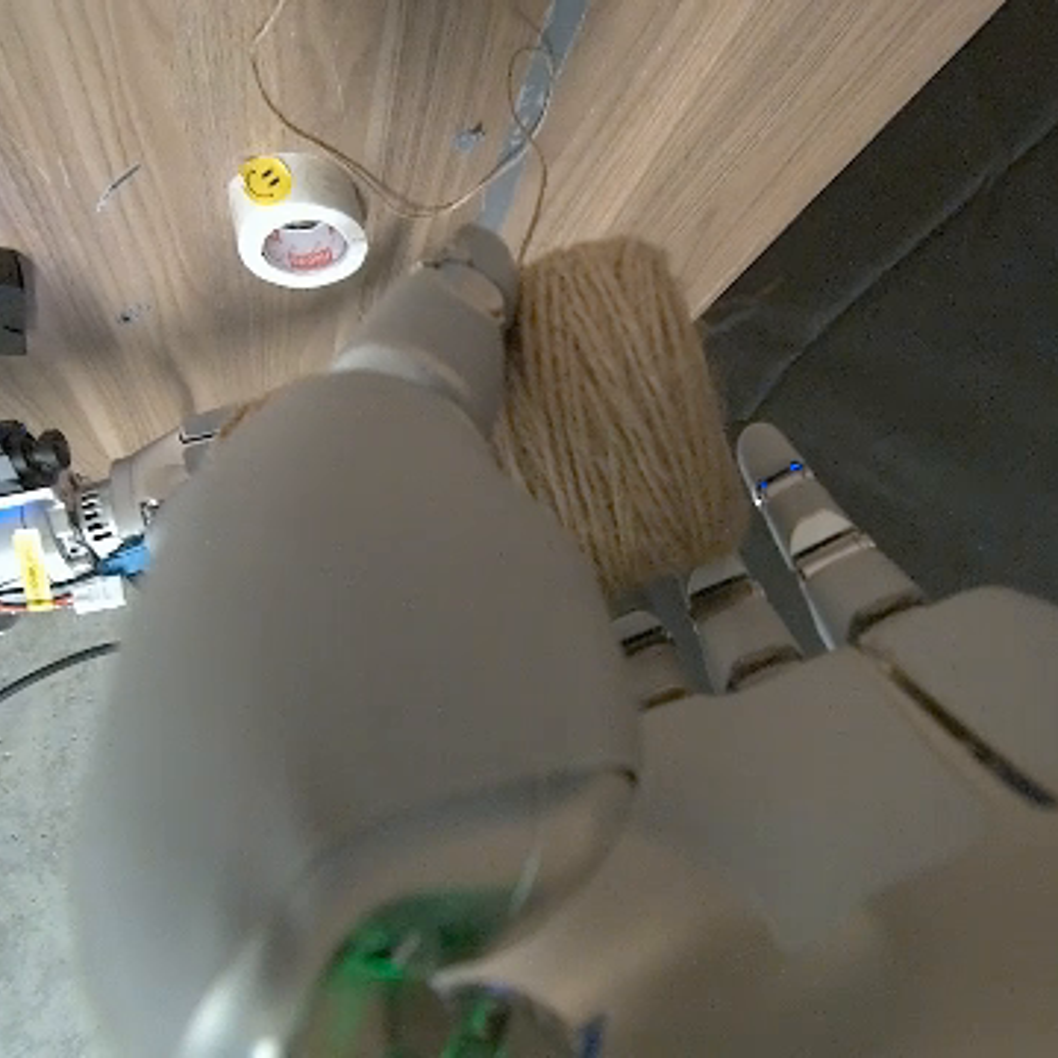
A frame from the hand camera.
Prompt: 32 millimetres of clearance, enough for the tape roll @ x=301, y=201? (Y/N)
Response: N

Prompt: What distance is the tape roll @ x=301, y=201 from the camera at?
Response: approx. 32.4 centimetres

